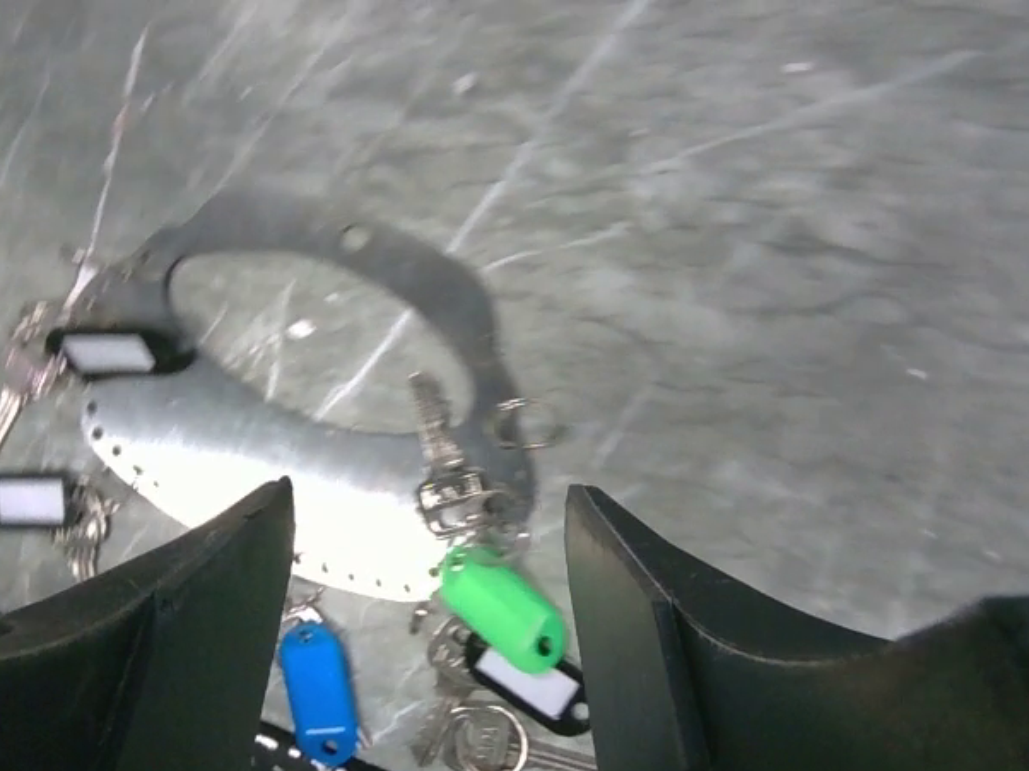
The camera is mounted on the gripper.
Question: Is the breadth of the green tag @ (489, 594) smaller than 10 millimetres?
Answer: no

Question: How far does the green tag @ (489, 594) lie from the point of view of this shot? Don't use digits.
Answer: two hundred twenty-two millimetres

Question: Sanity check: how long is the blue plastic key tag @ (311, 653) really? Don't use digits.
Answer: forty-nine millimetres

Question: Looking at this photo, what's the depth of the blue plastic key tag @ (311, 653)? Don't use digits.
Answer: two hundred forty-five millimetres

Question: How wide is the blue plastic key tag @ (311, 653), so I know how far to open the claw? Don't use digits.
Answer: twenty-two millimetres

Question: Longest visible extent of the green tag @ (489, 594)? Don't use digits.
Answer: forty-seven millimetres

